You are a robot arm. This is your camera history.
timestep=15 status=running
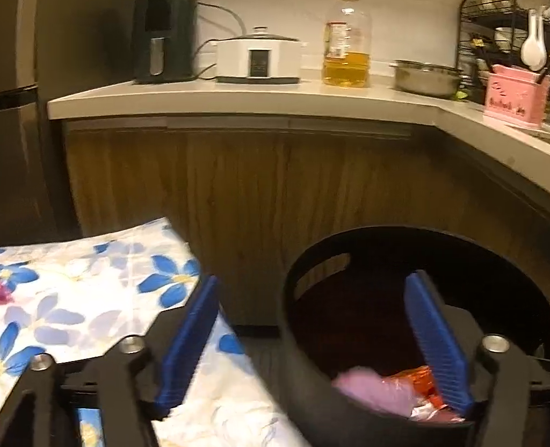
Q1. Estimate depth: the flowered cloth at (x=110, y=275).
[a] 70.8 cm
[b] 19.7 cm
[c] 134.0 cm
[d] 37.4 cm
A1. [d] 37.4 cm

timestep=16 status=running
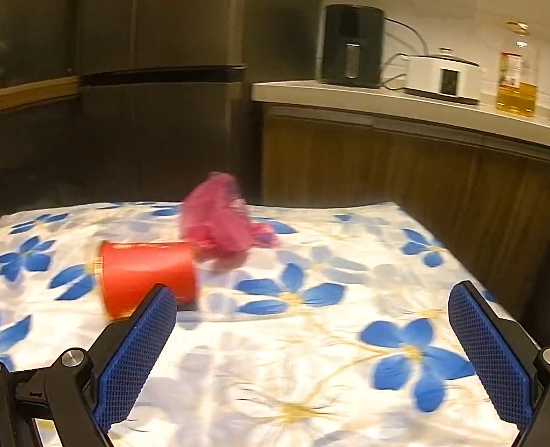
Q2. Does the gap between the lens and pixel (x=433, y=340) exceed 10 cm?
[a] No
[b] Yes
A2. [b] Yes

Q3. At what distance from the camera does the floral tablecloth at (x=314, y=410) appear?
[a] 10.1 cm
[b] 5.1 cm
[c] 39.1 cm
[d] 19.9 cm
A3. [d] 19.9 cm

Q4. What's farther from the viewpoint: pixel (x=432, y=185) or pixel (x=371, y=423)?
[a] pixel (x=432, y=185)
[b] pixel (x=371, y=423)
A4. [a] pixel (x=432, y=185)

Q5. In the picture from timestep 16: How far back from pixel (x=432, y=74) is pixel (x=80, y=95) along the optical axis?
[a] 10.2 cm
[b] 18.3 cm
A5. [b] 18.3 cm

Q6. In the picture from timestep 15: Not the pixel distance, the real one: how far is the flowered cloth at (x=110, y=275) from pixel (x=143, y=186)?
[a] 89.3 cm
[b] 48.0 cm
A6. [b] 48.0 cm

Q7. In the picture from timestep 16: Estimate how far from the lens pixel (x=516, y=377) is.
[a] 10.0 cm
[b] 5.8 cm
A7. [b] 5.8 cm

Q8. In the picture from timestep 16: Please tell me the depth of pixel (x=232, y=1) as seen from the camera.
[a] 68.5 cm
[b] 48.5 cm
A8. [a] 68.5 cm

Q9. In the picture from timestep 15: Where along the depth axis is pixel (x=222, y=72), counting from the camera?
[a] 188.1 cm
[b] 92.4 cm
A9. [b] 92.4 cm

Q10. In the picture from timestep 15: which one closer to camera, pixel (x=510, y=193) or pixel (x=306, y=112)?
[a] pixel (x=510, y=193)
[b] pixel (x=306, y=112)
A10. [a] pixel (x=510, y=193)

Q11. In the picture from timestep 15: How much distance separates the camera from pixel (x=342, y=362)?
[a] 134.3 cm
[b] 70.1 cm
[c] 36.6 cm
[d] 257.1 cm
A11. [c] 36.6 cm

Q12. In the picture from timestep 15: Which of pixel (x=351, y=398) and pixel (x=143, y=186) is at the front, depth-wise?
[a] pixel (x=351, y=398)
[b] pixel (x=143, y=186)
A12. [a] pixel (x=351, y=398)

